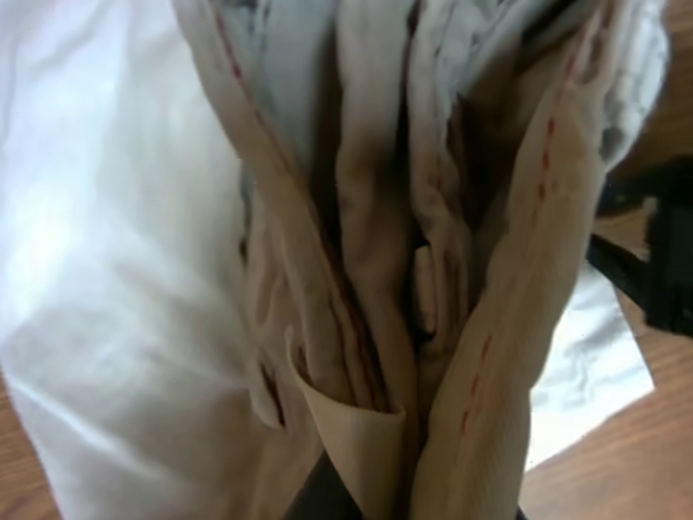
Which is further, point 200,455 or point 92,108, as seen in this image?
point 200,455

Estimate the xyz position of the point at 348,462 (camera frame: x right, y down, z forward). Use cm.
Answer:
(0.0, 2.9, 7.3)

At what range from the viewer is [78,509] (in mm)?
291

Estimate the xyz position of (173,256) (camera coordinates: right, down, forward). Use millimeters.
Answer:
(-82, -2, 260)

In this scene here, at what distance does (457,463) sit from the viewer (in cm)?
7.2

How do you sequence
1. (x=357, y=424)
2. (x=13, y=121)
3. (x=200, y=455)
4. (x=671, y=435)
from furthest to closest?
(x=671, y=435) → (x=200, y=455) → (x=13, y=121) → (x=357, y=424)

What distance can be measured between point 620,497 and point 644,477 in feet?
0.07

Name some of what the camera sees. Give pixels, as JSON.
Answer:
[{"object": "shorts", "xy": [373, 267]}]

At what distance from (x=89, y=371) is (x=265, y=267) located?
110 mm

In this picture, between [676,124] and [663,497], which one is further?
[663,497]

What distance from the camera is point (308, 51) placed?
0.21 metres

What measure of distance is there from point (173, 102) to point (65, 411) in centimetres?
16.4

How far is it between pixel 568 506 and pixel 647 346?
0.397 ft

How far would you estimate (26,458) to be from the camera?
0.30 metres

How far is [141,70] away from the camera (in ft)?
0.78

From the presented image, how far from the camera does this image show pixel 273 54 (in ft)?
0.69

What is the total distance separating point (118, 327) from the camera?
0.27 meters

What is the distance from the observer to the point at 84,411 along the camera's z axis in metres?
0.28
